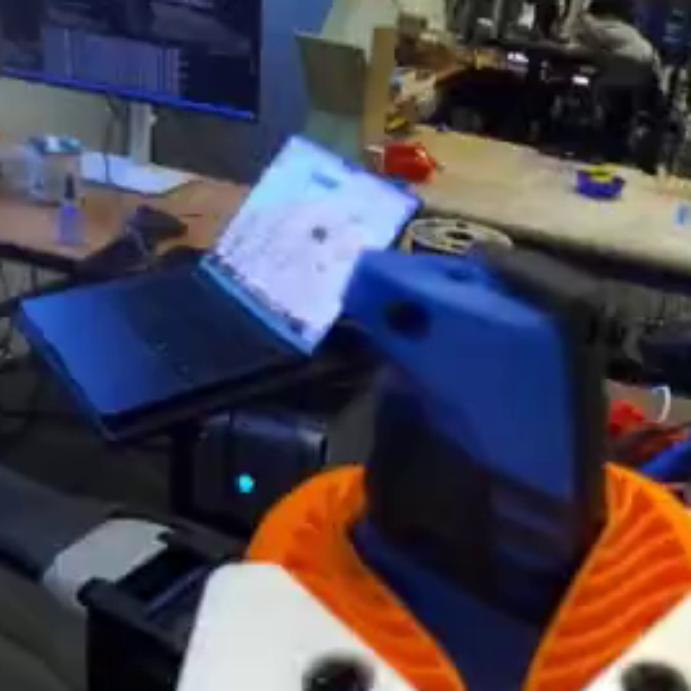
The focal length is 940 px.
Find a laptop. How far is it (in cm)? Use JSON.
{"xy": [150, 339], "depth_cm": 105.5}
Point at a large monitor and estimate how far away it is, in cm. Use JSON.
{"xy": [132, 32], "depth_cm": 179.2}
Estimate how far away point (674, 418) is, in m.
1.27
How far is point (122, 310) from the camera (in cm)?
110.4
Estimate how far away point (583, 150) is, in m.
3.03
